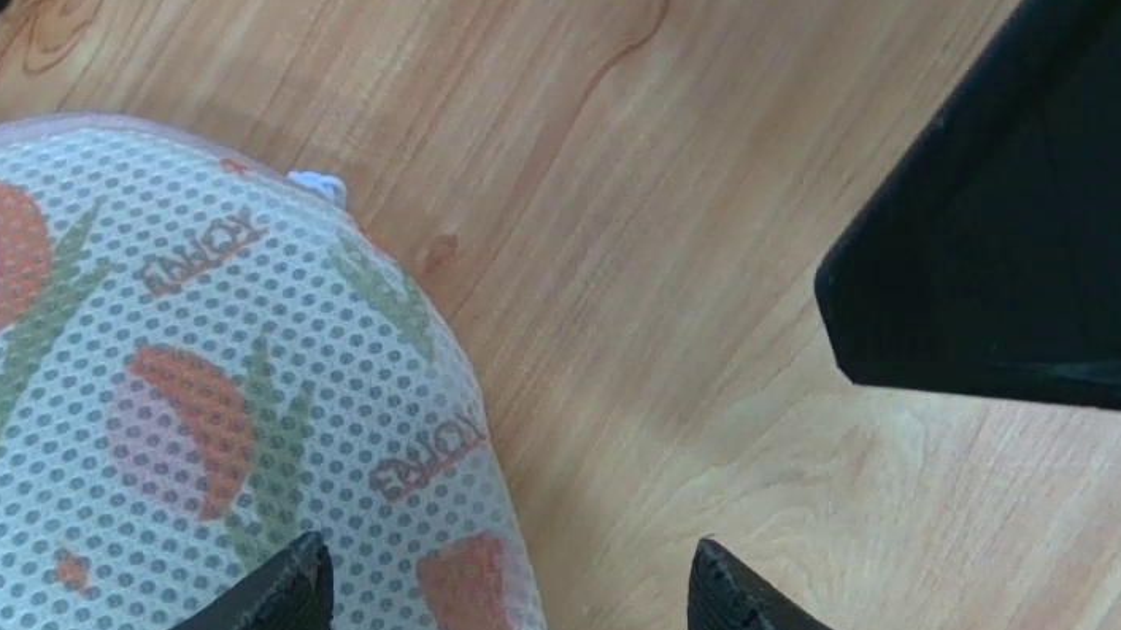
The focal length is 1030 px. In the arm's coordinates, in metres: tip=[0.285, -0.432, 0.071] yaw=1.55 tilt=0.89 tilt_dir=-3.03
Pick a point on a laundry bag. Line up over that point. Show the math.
Laundry bag: pixel (8, 402)
Spot straight below the gripper: (556, 533)
Offset right in the picture ≈ -0.082 m
Offset up in the picture ≈ 0.023 m
Picture right, in the arm's axes = (cos(yaw), sin(yaw)) = (cos(1.55), sin(1.55)) = (0.021, 1.000)
Picture up, in the arm's axes = (-sin(yaw), cos(yaw)) = (-1.000, 0.021)
Move = offset right · picture right + offset up · picture up = -0.082 · (0.021, 1.000) + 0.023 · (-1.000, 0.021) = (-0.025, -0.082) m
New position = tip + move = (0.285, -0.432) + (-0.025, -0.082) = (0.260, -0.514) m
Length of the move = √((-0.025)² + (-0.082)²) = 0.086 m
Already lined up (within 0.02 m)? 0.086 ≥ 0.02, so no
